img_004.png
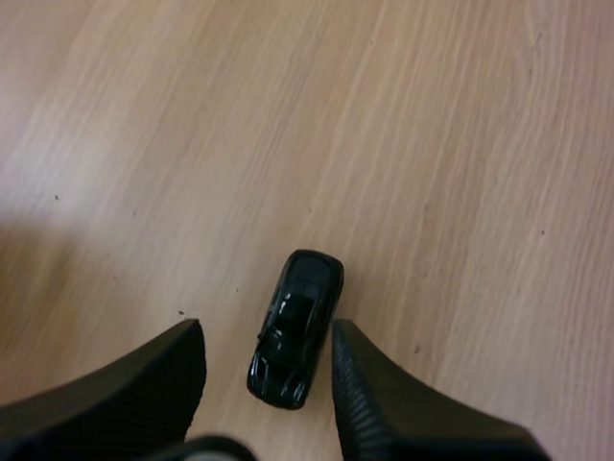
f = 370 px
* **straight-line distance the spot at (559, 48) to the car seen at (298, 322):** 19 centimeters
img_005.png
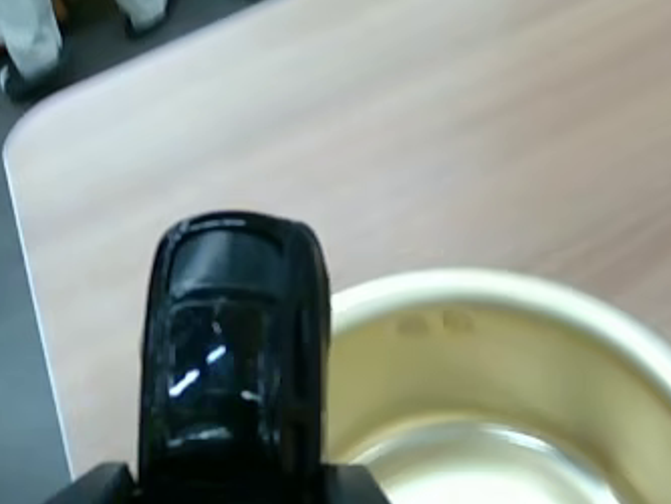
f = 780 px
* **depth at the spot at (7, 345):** 120 centimeters
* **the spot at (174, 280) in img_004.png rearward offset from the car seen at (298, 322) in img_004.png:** 4 centimeters
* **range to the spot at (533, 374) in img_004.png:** 16 centimeters
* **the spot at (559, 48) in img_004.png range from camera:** 19 centimeters
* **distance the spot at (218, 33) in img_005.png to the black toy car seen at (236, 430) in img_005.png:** 45 centimeters
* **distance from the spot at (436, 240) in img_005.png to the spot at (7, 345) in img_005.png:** 102 centimeters
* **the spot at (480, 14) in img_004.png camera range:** 20 centimeters
